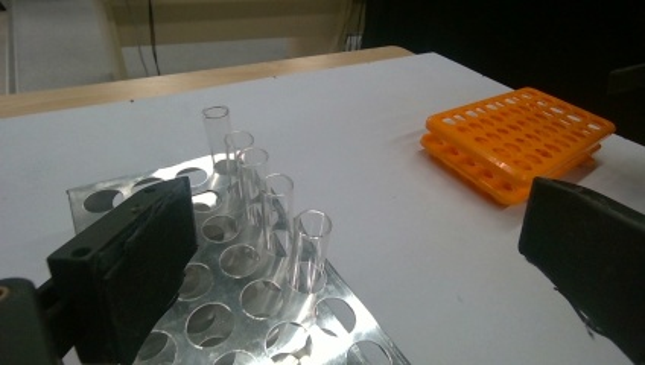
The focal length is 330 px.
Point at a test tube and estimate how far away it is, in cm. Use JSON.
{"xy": [301, 274], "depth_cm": 15.9}
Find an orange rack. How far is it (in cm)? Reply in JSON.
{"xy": [517, 136], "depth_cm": 35.8}
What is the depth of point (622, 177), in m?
0.41
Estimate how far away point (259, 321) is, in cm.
14.0
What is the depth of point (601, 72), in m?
0.90
